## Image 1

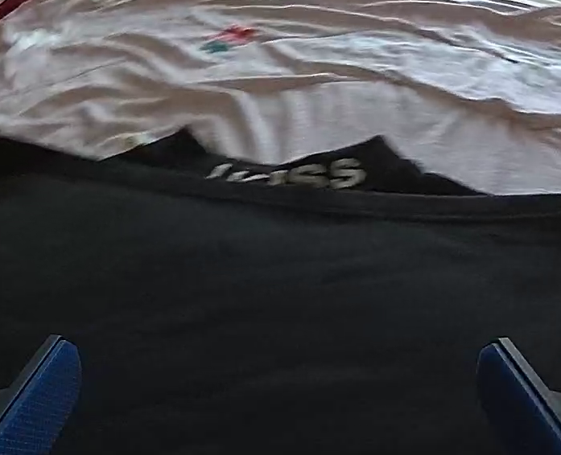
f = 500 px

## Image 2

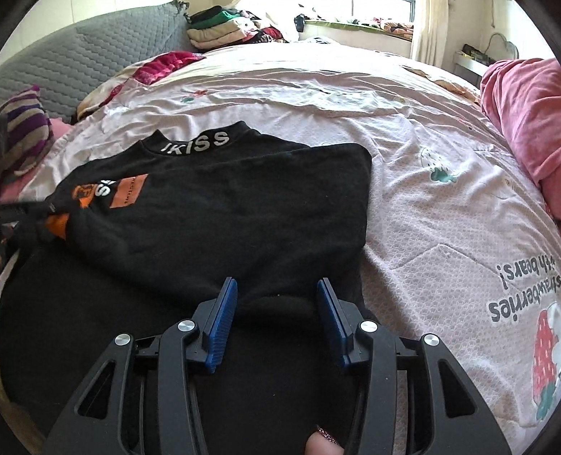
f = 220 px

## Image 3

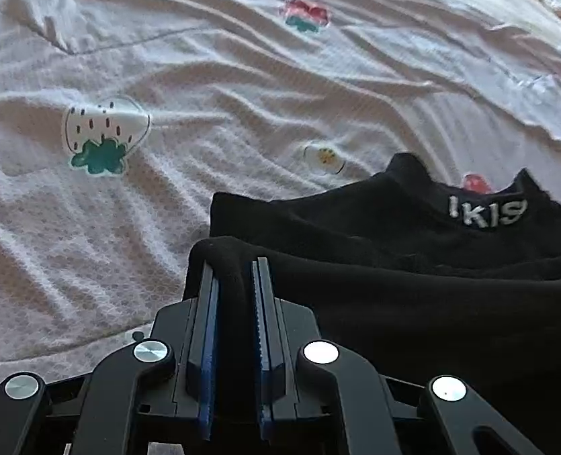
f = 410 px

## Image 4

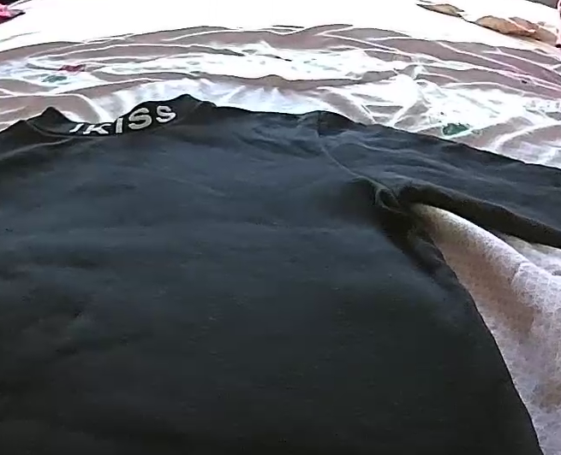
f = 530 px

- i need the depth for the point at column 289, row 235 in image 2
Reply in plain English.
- The camera is separated from the point at column 289, row 235 in image 2 by 14.4 cm.
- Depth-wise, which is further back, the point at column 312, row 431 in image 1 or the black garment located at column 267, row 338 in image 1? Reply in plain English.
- Out of the point at column 312, row 431 in image 1 and the black garment located at column 267, row 338 in image 1, the one further from the camera is the black garment located at column 267, row 338 in image 1.
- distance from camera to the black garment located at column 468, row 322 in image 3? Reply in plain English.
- The z-distance from the camera to the black garment located at column 468, row 322 in image 3 is 18.7 cm.
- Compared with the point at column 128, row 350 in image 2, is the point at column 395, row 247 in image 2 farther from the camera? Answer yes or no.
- yes
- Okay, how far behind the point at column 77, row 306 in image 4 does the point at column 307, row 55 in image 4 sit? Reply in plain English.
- The camera's distance to the point at column 307, row 55 in image 4 is greater than its distance to the point at column 77, row 306 in image 4 by 43.0 cm.
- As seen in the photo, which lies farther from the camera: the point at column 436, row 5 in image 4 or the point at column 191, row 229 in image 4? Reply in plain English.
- Measured from the camera, the farther of the point at column 436, row 5 in image 4 and the point at column 191, row 229 in image 4 is the point at column 436, row 5 in image 4.
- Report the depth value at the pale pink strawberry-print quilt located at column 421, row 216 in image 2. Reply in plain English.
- The pale pink strawberry-print quilt located at column 421, row 216 in image 2 sits 16.1 cm from the camera.
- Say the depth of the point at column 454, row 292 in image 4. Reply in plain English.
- Measured from the camera, the point at column 454, row 292 in image 4 is 23.7 cm away.
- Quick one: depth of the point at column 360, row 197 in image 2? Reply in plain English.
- The point at column 360, row 197 in image 2 is at a depth of 15.6 cm.
